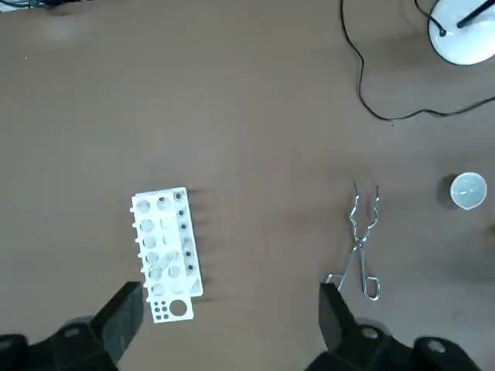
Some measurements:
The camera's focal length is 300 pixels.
Q: Looking at the image, how far left or right of the fingertips is the white tube rack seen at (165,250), in meters? Digits only. Count right as positive.
A: -0.138
Q: How far does the hand have to reach forward to get level with the white tube rack, in meters? Digits only.
A: 0.336
